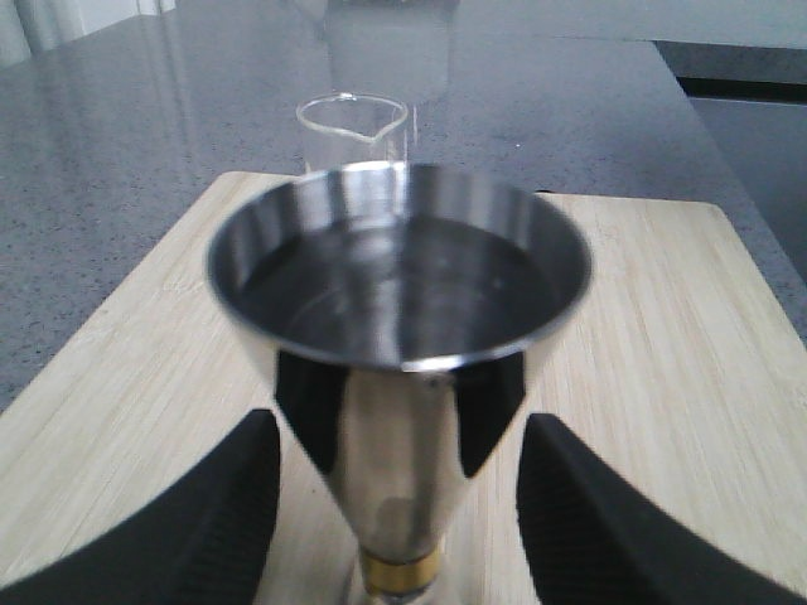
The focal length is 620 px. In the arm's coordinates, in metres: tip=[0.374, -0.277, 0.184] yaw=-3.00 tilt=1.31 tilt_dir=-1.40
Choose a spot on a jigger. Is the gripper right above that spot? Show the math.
Jigger: at (396, 329)
Where the gripper would land: (402, 453)
Offset right in the picture ~ 0.000 m
Offset up in the picture ~ -0.006 m (as if seen from straight overhead; perspective puts the point's pixel above the landing spot)
Picture right, in the arm's axes = (cos(yaw), sin(yaw)) = (cos(-3.00), sin(-3.00)) = (-0.990, -0.141)
Picture up, in the arm's axes = (-sin(yaw), cos(yaw)) = (0.141, -0.990)
Move = offset right * picture right + offset up * picture up = 0.000 * (-0.990, -0.141) + (-0.006) * (0.141, -0.990) = (-0.001, 0.006) m
New position = tip + move = (0.374, -0.277) + (-0.001, 0.006) = (0.373, -0.271) m
Length of the move = sqrt((-0.001)**2 + 0.006**2) = 0.006 m
Lined up (within 0.02 m)? 0.006 < 0.02, so yes
